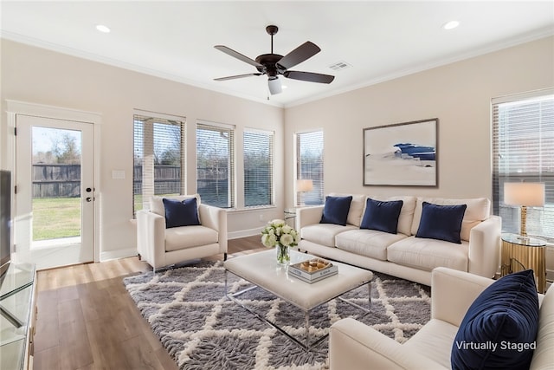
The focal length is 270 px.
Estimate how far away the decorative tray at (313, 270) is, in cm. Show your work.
Edge pixels: (292, 276), (335, 264)
True size ≈ 35.6 cm
Apparent size = sqrt((335 - 292)^2 + (276 - 264)^2) = 45 px
Depth = focal length * true size / apparent size = 270 * 35.6 / 45 = 213.6 cm
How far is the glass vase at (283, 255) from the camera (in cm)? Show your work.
Edge pixels: (283, 245), (283, 265)
True size ≈ 18.3 cm
Apparent size = 265 - 245 = 20 px
Depth = focal length * true size / apparent size = 270 * 18.3 / 20 = 247.1 cm
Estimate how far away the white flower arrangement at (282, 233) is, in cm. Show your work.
Edge pixels: (261, 234), (298, 234)
True size ≈ 33.0 cm
Apparent size = 298 - 261 = 37 px
Depth = focal length * true size / apparent size = 270 * 33.0 / 37 = 240.8 cm
